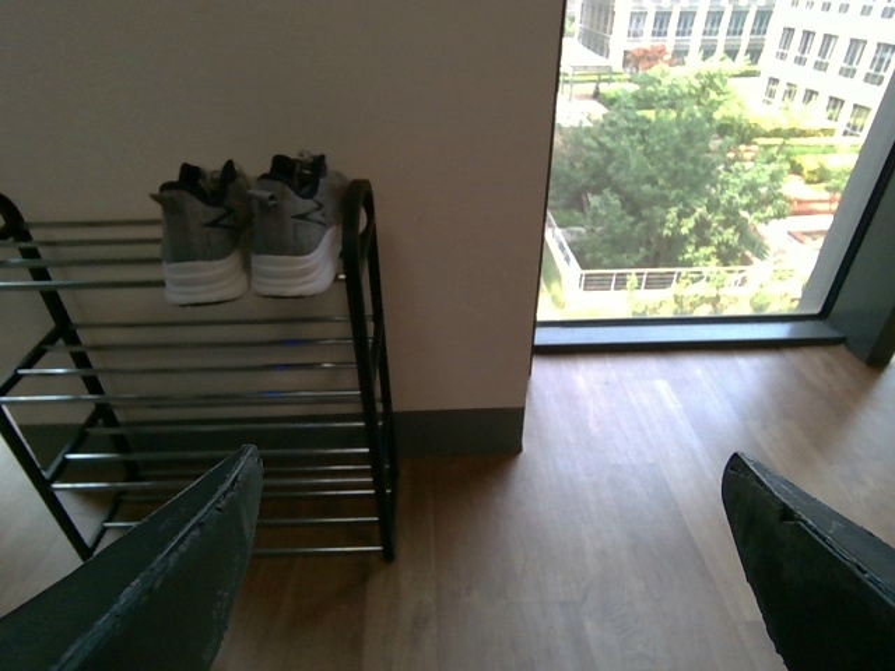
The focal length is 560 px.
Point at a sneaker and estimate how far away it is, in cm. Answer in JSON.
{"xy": [206, 208], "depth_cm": 54.2}
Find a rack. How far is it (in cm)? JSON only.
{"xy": [104, 429], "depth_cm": 84.9}
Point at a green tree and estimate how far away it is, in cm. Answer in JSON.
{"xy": [657, 182], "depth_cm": 121.0}
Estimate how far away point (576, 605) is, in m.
0.81
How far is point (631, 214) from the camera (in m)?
1.25
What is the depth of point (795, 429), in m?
1.13
